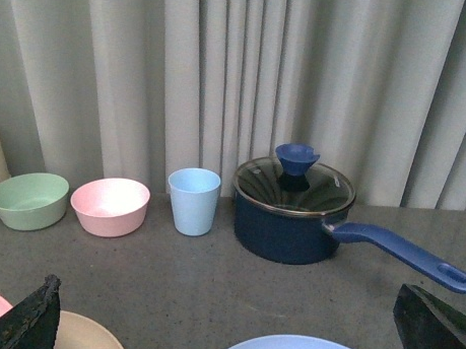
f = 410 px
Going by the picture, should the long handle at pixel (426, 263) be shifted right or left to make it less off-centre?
Left
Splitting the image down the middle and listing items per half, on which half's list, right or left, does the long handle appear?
Right
